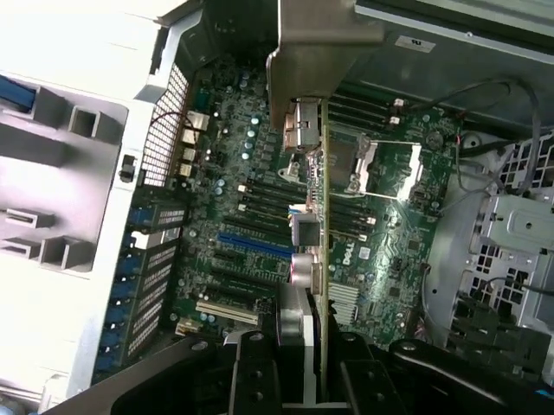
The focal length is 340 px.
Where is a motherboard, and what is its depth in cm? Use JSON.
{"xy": [389, 159], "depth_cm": 39.5}
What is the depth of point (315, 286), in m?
0.125
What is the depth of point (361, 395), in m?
0.077
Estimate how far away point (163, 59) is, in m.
0.257
